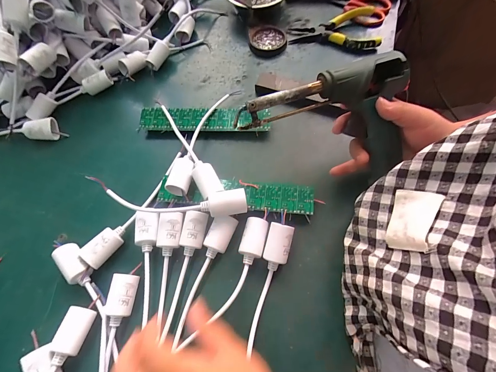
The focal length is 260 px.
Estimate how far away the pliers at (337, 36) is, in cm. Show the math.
Edges: (287, 30), (382, 40)
True span across the view ≈ 17.0 cm
Apparent span = √((382 − 287)² + (40 − 30)²) = 96 px
Distance from the camera = focal length × true span / apparent span = 260 × 17.0 / 96 = 46.0 cm
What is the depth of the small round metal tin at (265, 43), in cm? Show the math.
Edges: (248, 41), (287, 41)
True span across the view ≈ 7.0 cm
Apparent span = 287 − 248 = 39 px
Distance from the camera = focal length × true span / apparent span = 260 × 7.0 / 39 = 46.7 cm
